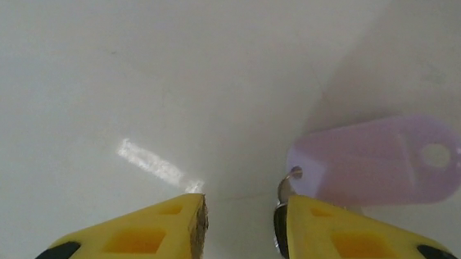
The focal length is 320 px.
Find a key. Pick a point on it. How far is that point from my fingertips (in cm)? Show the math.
Where the fingertips would meet: pixel (246, 210), depth ≈ 9.4 cm
Key: pixel (282, 230), depth ≈ 10.5 cm
Ahead = object depth − fingertip depth = 10.5 − 9.4 = 1.1 cm
Right of the fingertips ≈ 1.2 cm
Down from the fingertips ≈ 1.1 cm
Total distance = √(ahead² + right² + down²) = √(1.1² + 1.2² + 1.1²) = 2.0 cm
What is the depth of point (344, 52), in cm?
10.1
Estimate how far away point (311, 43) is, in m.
0.103
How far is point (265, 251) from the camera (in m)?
0.107
